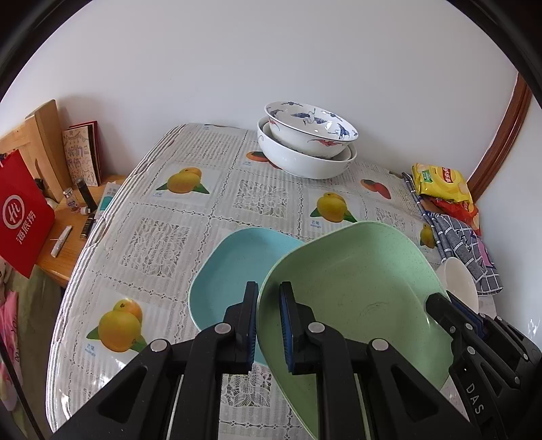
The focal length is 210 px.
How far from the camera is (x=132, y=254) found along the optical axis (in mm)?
223

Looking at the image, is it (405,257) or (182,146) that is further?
(182,146)

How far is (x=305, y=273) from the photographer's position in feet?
0.444

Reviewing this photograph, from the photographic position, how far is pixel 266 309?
0.378 ft

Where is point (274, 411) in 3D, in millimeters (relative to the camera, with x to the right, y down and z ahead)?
(7, 174, 152)

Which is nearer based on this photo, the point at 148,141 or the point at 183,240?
the point at 183,240

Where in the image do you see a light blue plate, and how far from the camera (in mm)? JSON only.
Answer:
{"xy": [230, 271], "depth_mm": 230}

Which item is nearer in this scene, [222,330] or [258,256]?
[222,330]

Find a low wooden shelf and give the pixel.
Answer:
(68,217)

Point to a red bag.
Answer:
[20, 213]

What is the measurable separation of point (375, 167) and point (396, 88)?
0.752 feet

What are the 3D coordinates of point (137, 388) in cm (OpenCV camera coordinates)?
(-4.5, 5.2, 4.6)

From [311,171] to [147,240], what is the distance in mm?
271

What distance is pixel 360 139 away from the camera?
460 mm

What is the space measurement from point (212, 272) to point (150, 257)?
8.6 cm

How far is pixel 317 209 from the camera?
1.068 ft

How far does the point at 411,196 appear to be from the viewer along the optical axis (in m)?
0.444

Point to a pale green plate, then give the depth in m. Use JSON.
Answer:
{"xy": [356, 288], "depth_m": 0.143}

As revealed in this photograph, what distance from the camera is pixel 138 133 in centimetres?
45.4

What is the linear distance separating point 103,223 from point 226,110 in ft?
1.203

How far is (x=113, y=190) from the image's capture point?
1.450ft
